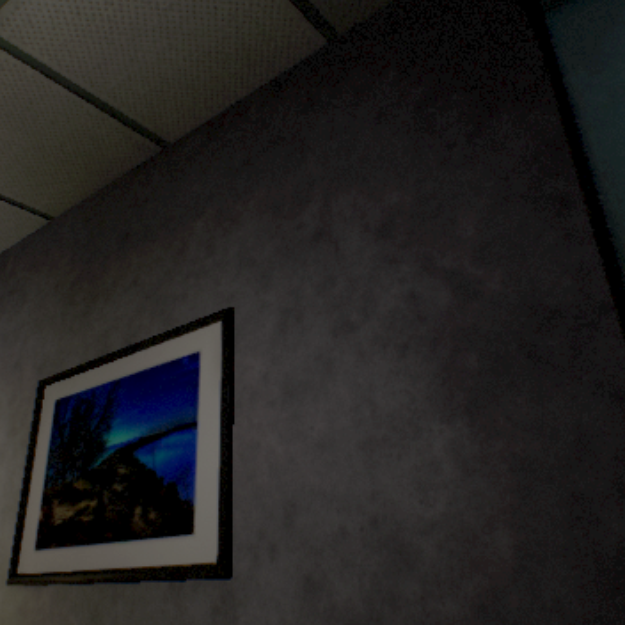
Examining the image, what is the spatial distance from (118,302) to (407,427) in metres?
1.62

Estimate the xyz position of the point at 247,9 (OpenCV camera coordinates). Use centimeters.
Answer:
(-24, -112, 207)

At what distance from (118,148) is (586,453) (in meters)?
2.43

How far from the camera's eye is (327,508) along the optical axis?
5.37 feet

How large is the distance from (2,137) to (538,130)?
2.37 meters

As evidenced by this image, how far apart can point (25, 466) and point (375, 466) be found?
1854 mm

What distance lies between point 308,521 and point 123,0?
74.1 inches

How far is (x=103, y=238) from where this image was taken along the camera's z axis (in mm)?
2887

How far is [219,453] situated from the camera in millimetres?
1949

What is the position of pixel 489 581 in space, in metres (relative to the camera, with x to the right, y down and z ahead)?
(0.41, 0.61, 1.32)

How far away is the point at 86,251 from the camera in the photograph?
2.96m

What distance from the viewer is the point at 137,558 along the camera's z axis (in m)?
2.05

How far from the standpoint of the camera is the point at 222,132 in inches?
98.6

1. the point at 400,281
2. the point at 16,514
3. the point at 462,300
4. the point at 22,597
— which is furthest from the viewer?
the point at 16,514

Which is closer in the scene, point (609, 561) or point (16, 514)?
point (609, 561)

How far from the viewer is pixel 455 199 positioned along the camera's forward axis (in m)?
1.66

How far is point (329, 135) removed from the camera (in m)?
2.07

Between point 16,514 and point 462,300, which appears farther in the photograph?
point 16,514

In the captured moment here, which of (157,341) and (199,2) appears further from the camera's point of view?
(157,341)

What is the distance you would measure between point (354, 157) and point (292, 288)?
1.66ft

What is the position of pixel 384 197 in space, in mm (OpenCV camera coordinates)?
(236, -375, 1827)

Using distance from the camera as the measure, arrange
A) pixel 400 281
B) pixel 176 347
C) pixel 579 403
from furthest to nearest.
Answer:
pixel 176 347, pixel 400 281, pixel 579 403

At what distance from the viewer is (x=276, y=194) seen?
2164 mm
